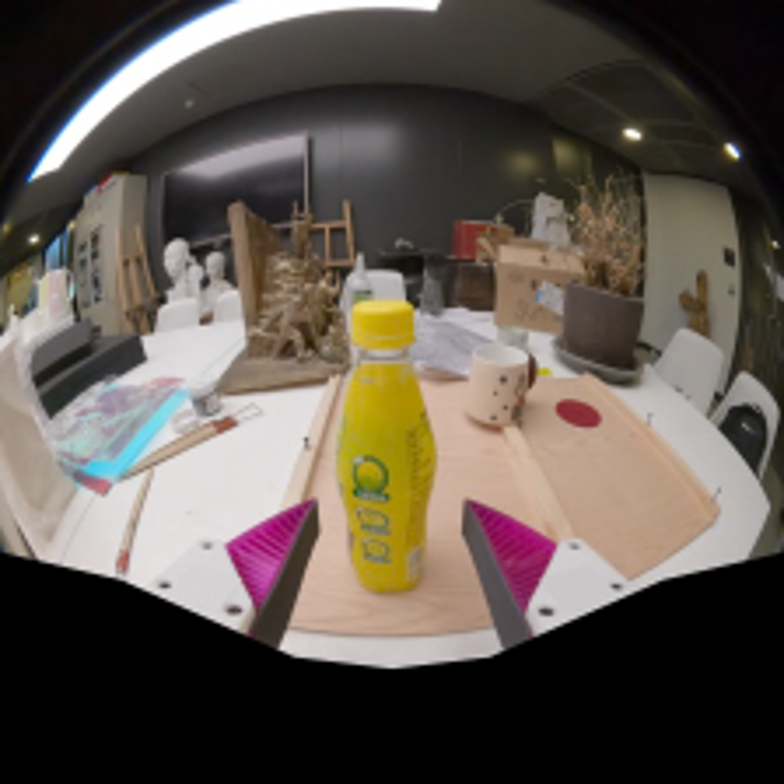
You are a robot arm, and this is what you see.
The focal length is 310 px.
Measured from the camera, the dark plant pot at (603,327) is 55.0 centimetres away.
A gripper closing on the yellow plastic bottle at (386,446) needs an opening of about 4.9 centimetres.
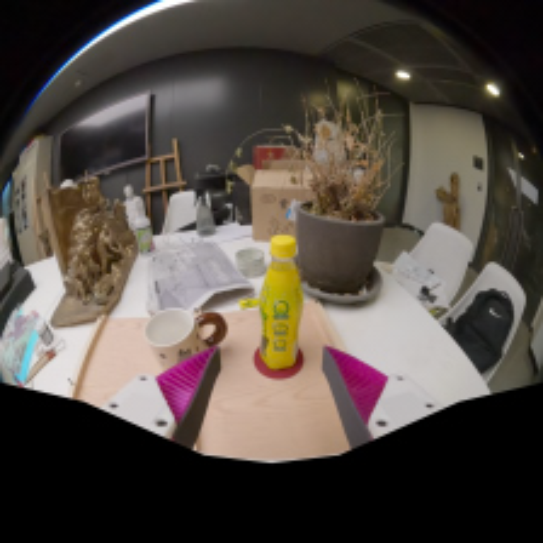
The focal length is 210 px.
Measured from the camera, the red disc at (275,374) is 33.2 centimetres away.
